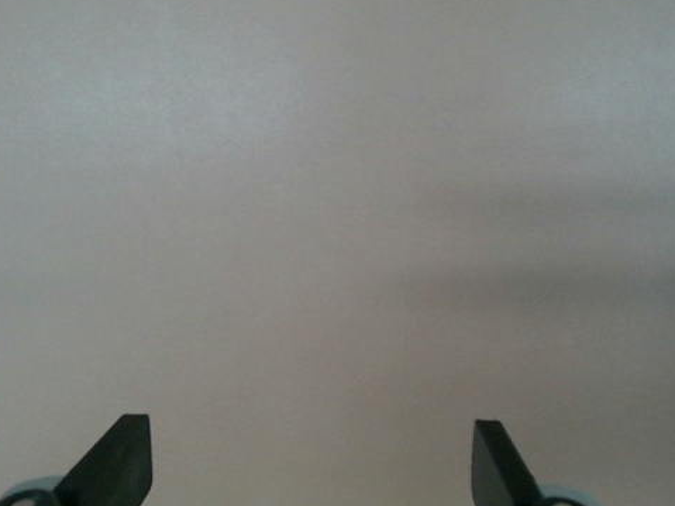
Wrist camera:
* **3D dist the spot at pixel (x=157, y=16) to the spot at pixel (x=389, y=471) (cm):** 56.5
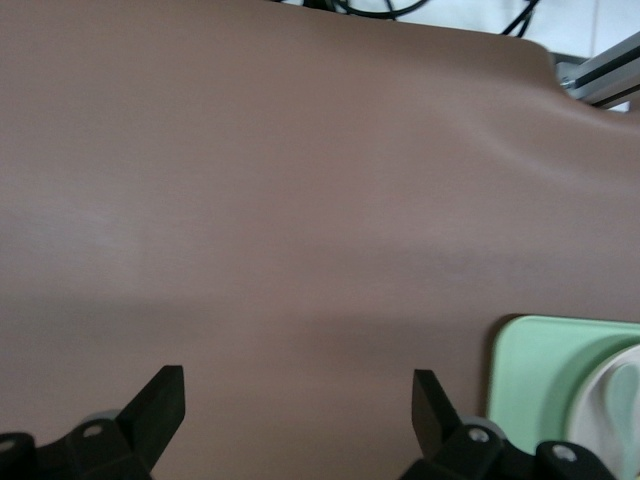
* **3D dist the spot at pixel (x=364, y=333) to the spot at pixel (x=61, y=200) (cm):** 28.6
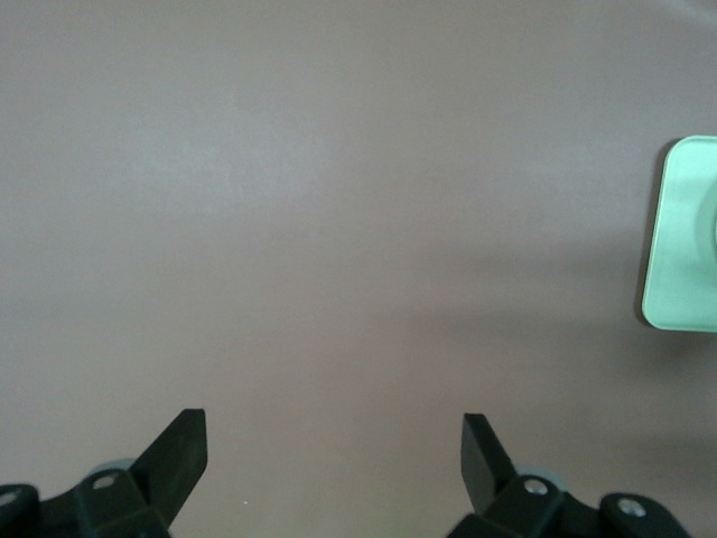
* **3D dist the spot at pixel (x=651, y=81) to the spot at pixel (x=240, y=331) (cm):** 65.8
